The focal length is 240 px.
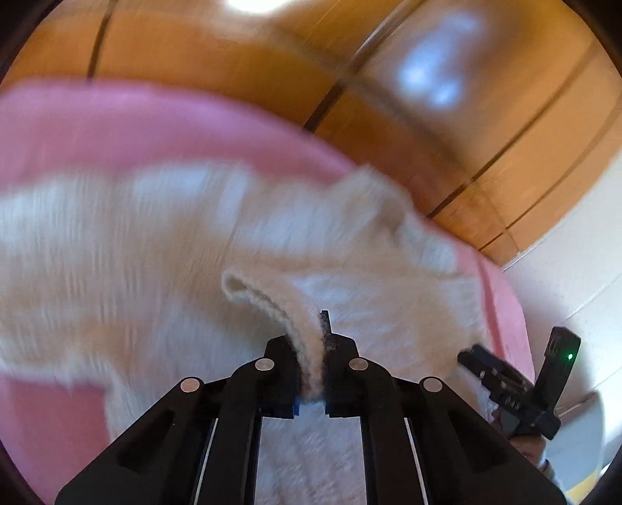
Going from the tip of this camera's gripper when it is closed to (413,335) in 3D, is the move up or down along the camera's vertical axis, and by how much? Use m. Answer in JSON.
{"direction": "down", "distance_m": 0.040}

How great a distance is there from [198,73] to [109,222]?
262mm

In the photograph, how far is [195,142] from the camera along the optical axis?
8.36 inches

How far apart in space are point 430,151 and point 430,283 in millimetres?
286

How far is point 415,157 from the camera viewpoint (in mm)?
413

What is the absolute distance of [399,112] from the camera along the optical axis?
0.333 m

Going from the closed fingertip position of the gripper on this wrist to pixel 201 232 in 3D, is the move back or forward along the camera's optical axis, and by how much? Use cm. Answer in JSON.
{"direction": "forward", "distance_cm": 3.0}

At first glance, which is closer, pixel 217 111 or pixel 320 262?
pixel 320 262

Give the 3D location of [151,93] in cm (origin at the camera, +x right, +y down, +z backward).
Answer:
(-21.5, -22.1, -20.6)

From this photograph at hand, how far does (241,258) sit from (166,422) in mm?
128

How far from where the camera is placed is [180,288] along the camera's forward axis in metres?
0.134

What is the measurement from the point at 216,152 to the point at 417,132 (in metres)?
0.348

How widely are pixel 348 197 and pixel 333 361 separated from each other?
19.2 centimetres

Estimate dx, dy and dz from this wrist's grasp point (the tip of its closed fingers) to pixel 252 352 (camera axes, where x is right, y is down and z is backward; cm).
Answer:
(-3.6, 2.2, -0.3)

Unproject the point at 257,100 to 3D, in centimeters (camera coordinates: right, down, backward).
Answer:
(-8.2, -23.4, -29.4)

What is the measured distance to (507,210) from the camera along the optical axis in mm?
567

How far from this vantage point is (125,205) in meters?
0.134

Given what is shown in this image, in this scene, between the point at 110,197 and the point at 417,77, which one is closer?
the point at 110,197

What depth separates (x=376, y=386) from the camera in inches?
2.58

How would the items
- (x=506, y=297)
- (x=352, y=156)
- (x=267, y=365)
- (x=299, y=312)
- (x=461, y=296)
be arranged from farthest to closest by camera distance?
(x=506, y=297) → (x=352, y=156) → (x=461, y=296) → (x=299, y=312) → (x=267, y=365)

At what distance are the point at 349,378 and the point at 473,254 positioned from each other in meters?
0.731

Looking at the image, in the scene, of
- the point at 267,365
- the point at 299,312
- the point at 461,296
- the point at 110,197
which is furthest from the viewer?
the point at 461,296

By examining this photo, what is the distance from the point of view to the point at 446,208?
1.784 ft

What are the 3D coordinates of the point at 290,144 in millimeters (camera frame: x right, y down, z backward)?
(-31, -162, -313)

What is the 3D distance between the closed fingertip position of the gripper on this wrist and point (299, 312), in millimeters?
34

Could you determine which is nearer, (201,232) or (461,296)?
(201,232)

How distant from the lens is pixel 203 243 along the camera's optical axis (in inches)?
6.26
